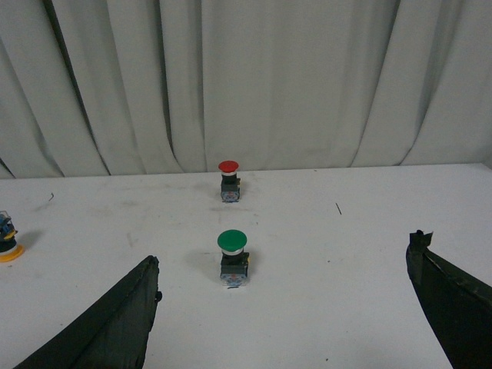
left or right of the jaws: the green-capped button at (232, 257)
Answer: left
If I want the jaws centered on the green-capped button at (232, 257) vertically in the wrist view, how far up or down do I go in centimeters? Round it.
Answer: 20 centimeters down
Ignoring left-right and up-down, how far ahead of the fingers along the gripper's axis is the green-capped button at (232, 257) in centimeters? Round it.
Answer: 22 centimeters
